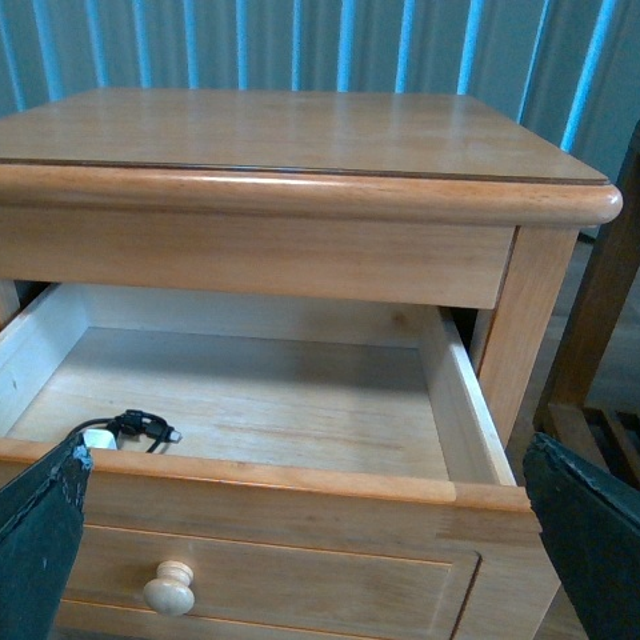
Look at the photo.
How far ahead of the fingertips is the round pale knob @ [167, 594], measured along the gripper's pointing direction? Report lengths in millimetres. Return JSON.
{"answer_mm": 81}
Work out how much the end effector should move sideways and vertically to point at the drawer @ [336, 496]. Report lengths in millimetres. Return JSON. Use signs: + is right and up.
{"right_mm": 28, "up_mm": -111}
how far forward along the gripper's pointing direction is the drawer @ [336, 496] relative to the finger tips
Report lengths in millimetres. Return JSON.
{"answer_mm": 88}
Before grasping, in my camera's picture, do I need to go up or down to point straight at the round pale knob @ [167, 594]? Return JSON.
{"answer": "down"}
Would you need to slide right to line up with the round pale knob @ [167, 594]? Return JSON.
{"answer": false}
